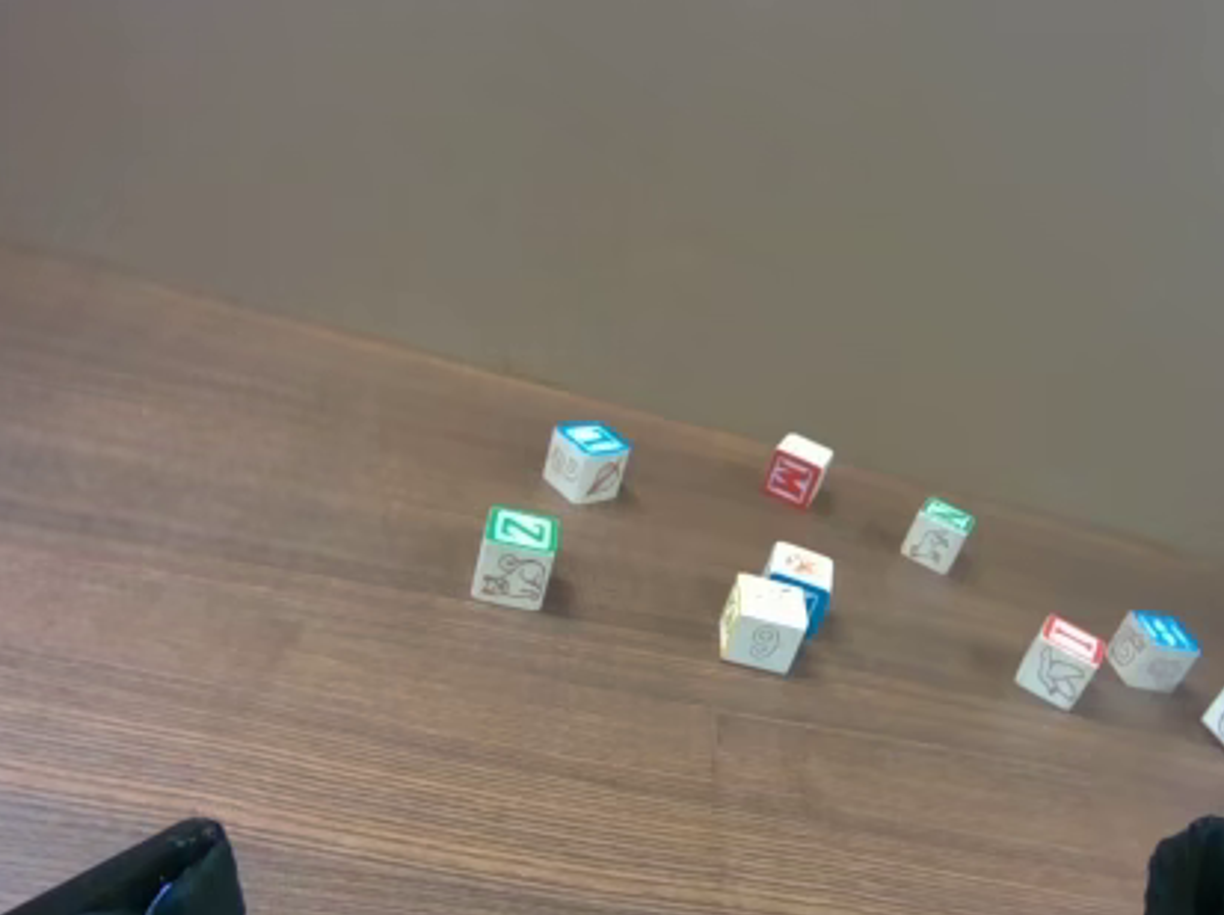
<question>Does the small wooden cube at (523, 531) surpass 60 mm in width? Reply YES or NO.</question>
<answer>NO</answer>
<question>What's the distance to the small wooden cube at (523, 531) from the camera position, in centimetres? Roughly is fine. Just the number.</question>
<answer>40</answer>
